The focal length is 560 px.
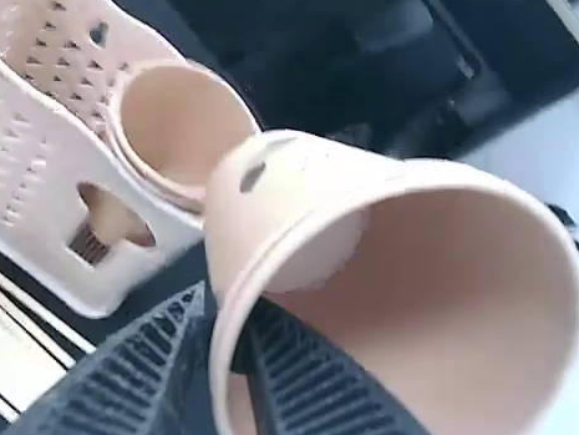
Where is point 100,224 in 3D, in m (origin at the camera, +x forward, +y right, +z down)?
(0.302, -0.103, 0.004)

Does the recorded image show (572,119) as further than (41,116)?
Yes

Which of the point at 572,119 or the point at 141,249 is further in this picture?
the point at 572,119

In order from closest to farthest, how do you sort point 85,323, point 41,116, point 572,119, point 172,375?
point 172,375, point 41,116, point 85,323, point 572,119

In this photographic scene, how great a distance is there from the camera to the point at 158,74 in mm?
282

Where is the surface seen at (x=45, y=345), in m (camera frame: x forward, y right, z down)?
(0.334, -0.146, 0.077)

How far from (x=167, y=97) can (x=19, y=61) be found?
10.4 centimetres

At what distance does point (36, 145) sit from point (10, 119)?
0.016 m

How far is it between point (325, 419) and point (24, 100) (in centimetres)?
20.7

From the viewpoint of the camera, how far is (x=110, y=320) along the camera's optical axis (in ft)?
1.199

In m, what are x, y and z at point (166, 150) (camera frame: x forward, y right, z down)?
(0.320, -0.071, -0.039)

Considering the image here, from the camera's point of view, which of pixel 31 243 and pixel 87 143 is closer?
pixel 87 143

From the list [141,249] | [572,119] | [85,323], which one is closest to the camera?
[141,249]

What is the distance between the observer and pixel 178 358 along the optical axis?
0.104 meters

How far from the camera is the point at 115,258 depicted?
12.30 inches

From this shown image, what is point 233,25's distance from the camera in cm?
72.5

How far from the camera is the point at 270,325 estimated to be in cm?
11.6

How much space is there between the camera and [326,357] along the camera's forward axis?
10.6 cm

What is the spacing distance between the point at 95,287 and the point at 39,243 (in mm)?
42

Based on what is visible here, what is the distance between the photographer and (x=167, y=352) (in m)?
0.106

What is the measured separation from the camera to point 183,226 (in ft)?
0.868

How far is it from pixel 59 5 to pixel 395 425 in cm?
29.3
